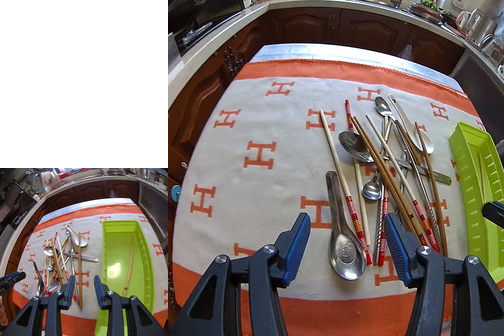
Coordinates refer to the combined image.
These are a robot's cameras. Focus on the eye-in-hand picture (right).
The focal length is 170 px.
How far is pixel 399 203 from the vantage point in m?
0.209

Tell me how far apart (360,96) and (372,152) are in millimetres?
139

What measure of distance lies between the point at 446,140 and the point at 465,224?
0.168 metres

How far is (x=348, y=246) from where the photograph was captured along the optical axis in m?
0.188

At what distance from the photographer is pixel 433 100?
1.123 feet

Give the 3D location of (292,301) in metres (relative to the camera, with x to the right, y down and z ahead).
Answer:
(-0.053, 0.155, 0.150)

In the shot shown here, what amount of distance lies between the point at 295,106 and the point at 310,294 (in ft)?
0.926

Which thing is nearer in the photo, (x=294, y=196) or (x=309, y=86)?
(x=294, y=196)

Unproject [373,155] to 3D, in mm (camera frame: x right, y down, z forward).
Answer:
(52, -17, 229)

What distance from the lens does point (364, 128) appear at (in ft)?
0.885

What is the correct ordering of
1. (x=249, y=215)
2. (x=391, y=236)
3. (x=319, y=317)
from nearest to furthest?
1. (x=391, y=236)
2. (x=319, y=317)
3. (x=249, y=215)

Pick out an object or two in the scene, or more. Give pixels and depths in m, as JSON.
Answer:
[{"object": "white-and-orange H-pattern cloth", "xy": [257, 130], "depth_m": 0.248}, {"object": "flat-bottomed steel soup spoon", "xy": [343, 235], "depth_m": 0.190}]

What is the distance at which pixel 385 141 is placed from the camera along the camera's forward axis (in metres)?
0.252

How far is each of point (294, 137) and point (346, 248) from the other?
171mm

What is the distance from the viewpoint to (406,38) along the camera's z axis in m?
0.659

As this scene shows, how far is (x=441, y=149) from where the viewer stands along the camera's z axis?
27.4 cm

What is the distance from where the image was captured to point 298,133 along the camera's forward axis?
25.2 cm

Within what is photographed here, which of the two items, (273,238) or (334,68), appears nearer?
(273,238)
